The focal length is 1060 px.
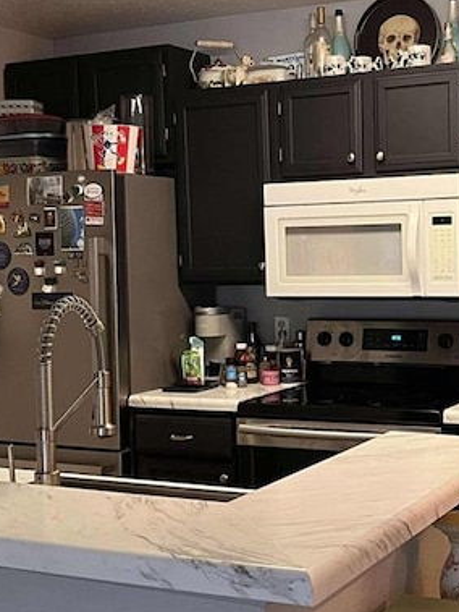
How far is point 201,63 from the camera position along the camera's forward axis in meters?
4.64

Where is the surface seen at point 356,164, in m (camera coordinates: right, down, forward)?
(0.48, -0.54, 4.00)

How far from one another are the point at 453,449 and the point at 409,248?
1.95 m

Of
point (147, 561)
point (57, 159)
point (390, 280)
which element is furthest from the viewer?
point (57, 159)

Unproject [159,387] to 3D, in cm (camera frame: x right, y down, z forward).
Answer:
(-28, 33, 436)

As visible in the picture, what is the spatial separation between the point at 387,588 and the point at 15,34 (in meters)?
3.73

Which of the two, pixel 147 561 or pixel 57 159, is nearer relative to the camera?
pixel 147 561

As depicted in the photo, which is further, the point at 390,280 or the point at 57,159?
the point at 57,159

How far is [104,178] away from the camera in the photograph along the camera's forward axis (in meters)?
4.19

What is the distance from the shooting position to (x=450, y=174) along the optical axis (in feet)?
12.5

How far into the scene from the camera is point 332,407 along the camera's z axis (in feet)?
12.8

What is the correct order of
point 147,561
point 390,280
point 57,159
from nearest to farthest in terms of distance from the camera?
point 147,561 < point 390,280 < point 57,159

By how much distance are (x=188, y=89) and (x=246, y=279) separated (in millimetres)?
858

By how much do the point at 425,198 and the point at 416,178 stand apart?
0.27ft

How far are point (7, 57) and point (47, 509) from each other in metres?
3.64

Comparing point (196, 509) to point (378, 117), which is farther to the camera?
point (378, 117)

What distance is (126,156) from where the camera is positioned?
4.32 meters

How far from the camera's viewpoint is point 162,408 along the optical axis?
414 centimetres

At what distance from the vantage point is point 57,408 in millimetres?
4289

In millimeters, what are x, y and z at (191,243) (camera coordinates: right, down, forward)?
(-155, -260, 4441)

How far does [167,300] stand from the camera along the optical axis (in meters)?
4.42

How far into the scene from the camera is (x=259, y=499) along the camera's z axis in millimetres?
1627

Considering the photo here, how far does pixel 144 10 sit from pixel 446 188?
1.59m
